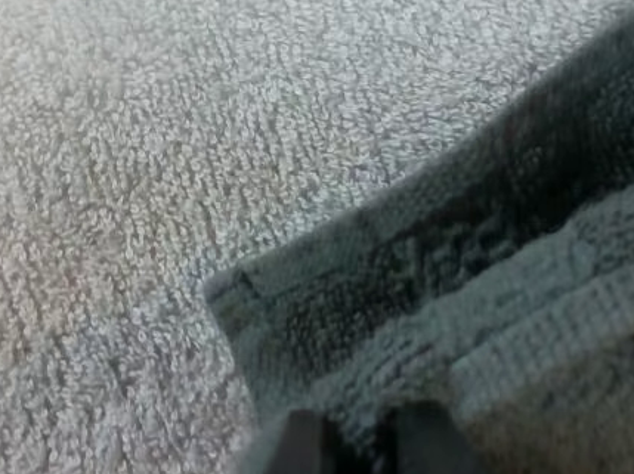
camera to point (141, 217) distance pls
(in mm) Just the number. 139
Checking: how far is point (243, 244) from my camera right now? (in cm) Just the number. 13.8
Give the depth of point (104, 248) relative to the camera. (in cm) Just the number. 13.8
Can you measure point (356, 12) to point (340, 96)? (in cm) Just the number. 1.4
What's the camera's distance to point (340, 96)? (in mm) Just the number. 140
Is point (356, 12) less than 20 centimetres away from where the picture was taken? yes
